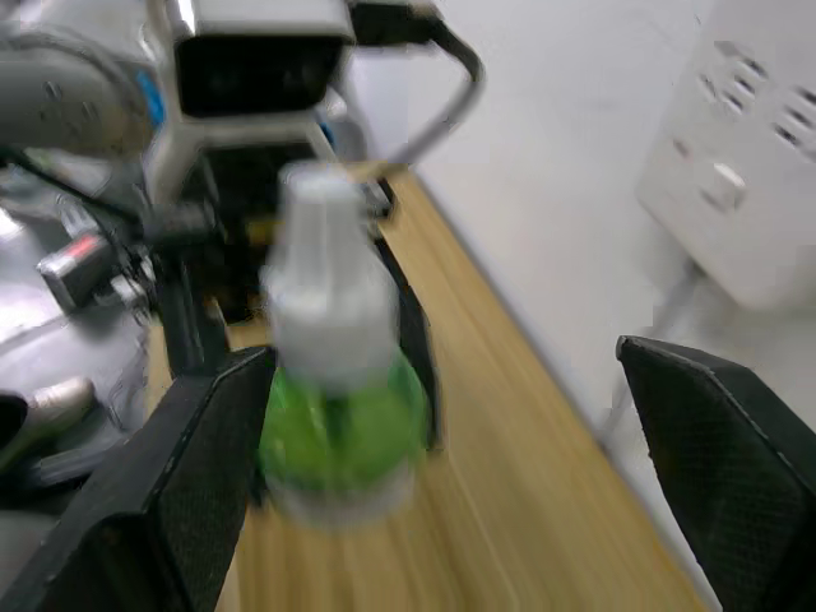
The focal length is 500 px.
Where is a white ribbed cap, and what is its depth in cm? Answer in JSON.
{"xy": [327, 283], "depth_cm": 9.6}
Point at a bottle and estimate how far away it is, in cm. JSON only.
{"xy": [341, 449], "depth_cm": 10.9}
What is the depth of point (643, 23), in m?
0.24
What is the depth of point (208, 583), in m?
0.07
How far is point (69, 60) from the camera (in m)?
0.21
